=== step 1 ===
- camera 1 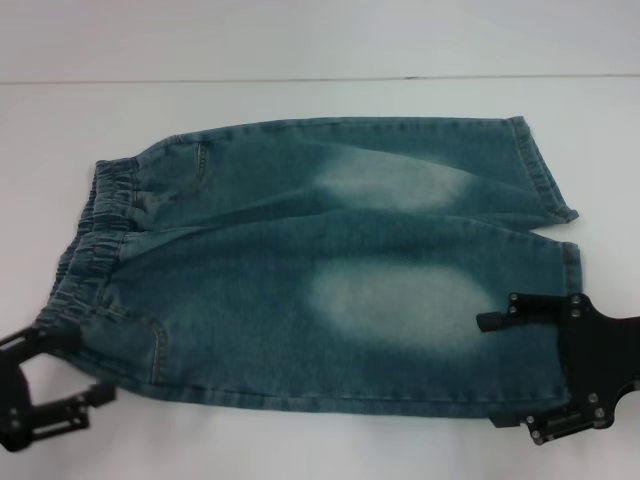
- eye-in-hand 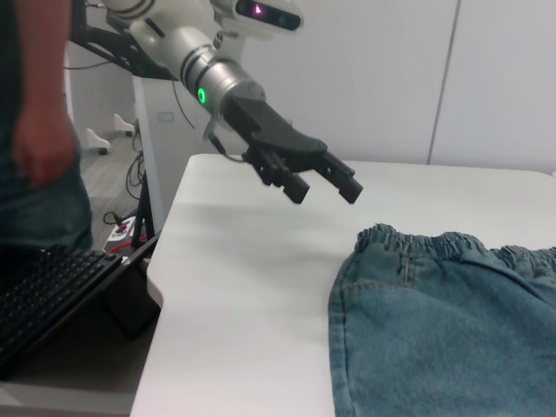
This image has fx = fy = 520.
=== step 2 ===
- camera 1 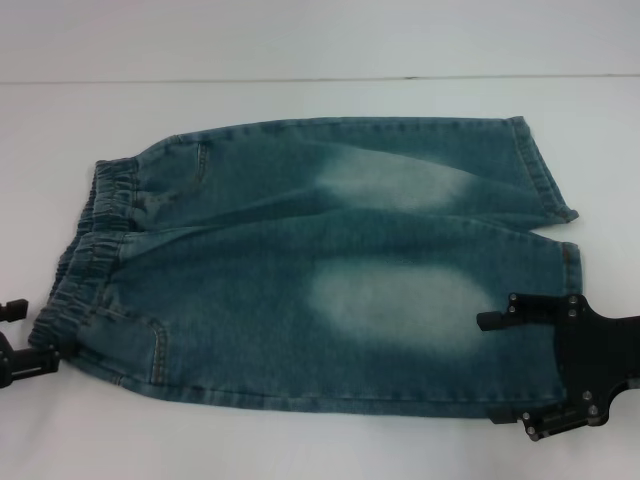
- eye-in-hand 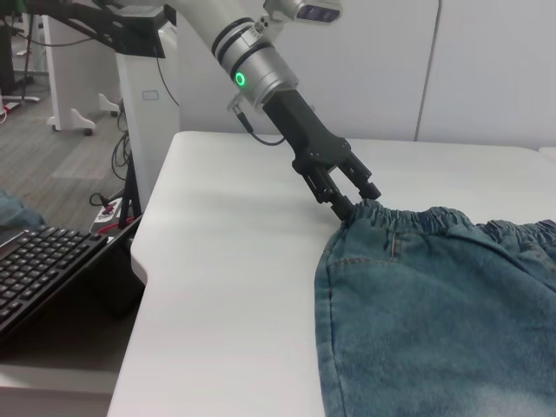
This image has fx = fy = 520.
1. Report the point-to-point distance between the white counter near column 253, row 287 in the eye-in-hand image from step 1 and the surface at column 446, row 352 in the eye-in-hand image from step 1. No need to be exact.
17 centimeters
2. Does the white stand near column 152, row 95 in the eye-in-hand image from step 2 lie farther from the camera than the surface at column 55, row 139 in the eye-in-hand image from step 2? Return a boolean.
False
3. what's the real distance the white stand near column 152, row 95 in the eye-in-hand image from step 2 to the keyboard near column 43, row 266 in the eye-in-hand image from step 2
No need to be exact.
79 centimeters
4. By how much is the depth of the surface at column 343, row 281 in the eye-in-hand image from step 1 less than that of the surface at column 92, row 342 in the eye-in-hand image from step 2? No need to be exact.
14 centimeters
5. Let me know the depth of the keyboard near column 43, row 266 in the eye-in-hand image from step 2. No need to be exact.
67 centimeters
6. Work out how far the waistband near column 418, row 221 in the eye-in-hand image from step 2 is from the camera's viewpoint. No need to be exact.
52 centimeters
